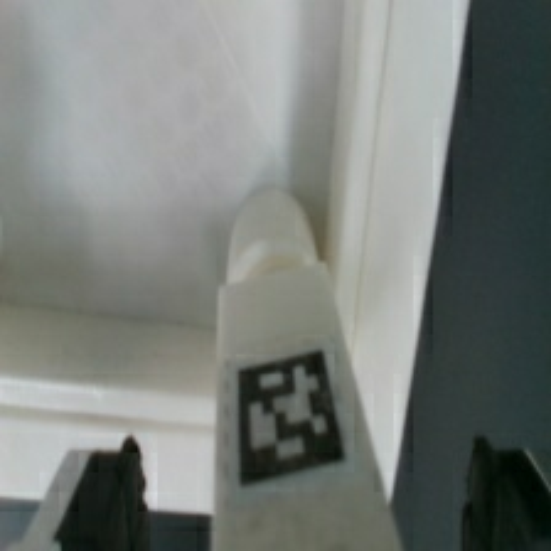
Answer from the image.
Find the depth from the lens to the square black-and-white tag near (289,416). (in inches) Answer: Approximately 3.3 inches.
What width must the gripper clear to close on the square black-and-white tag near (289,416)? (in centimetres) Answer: Approximately 2.0 centimetres.
